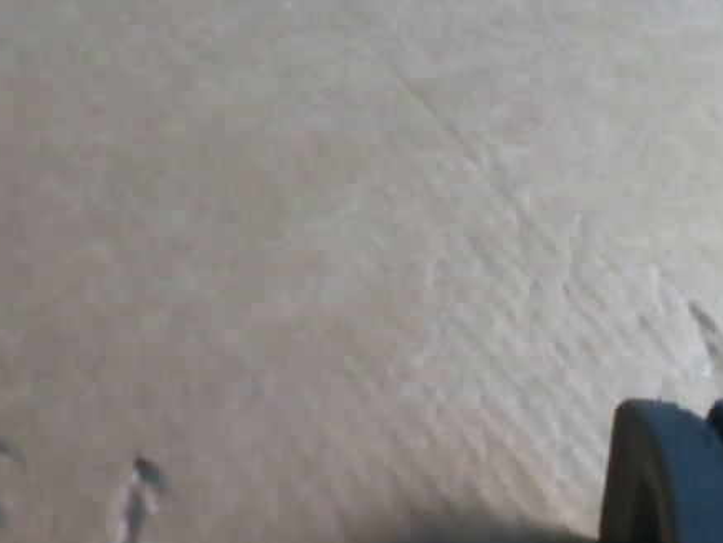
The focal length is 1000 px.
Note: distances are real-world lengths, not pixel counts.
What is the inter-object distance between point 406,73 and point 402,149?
0.016m

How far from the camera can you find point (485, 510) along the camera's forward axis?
11.2 cm

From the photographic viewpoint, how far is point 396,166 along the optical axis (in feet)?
0.454

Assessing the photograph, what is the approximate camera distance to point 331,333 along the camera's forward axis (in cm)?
11.8

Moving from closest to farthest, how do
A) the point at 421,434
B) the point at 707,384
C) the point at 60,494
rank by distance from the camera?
1. the point at 60,494
2. the point at 421,434
3. the point at 707,384

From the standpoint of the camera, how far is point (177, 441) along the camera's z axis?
0.102m

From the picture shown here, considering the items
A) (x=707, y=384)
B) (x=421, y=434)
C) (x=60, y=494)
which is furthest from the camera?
(x=707, y=384)

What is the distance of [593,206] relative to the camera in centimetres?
15.0

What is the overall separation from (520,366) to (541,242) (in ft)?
0.073

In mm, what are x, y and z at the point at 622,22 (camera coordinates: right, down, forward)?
(46, -44, 182)

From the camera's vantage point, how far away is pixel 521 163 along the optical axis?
0.490 feet

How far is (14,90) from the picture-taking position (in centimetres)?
12.0

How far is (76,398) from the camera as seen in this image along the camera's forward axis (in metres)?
0.100

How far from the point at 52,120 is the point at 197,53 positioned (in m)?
0.025

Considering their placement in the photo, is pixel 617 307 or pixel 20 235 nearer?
pixel 20 235

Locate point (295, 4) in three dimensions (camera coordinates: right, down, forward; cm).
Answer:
(-1.0, -4.0, 15.0)

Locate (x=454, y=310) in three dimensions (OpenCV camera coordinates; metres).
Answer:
(0.012, 0.005, 0.127)

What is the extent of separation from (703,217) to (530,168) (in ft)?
0.099

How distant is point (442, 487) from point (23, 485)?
0.044m

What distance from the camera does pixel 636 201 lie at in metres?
0.154

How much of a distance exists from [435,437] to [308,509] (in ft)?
0.062

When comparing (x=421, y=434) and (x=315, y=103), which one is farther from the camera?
(x=315, y=103)

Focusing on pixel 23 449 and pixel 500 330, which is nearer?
pixel 23 449
